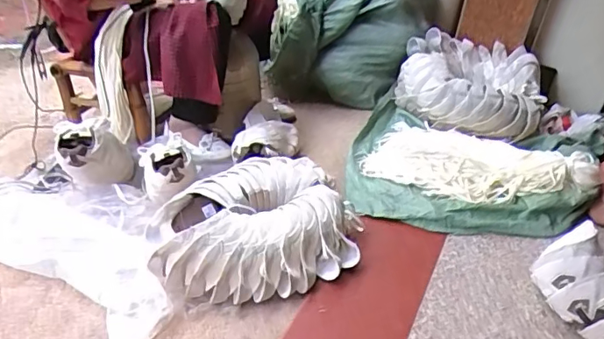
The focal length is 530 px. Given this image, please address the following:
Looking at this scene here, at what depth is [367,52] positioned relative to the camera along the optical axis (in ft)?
5.588

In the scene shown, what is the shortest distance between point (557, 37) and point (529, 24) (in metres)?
0.089

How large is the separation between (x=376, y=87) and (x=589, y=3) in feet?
2.172

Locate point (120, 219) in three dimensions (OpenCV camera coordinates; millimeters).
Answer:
(-459, 127, 1349)

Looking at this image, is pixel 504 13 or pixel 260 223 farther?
pixel 504 13

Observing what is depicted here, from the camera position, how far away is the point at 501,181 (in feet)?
4.377

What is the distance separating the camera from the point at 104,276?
1139 millimetres

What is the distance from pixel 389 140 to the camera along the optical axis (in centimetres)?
153.0

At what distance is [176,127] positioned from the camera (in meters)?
1.720

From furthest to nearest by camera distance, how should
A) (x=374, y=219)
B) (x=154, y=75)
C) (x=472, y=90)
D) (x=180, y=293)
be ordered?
(x=154, y=75) → (x=472, y=90) → (x=374, y=219) → (x=180, y=293)

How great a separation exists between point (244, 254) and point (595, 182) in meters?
0.902

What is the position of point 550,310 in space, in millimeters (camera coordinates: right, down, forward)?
(525, 297, 1088)

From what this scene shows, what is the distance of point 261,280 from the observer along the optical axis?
3.607ft

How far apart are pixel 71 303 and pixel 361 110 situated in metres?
1.013

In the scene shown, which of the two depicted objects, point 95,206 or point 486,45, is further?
point 486,45

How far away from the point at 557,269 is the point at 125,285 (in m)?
0.893

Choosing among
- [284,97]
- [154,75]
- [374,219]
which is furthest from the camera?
[284,97]

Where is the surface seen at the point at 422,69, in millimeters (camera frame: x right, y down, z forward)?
(358, -298, 1561)

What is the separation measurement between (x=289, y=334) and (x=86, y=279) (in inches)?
18.49

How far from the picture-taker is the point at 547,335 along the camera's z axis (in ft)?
3.418

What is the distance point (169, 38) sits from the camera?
148.6cm

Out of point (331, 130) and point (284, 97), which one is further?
point (284, 97)

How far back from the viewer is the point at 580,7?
1.489m
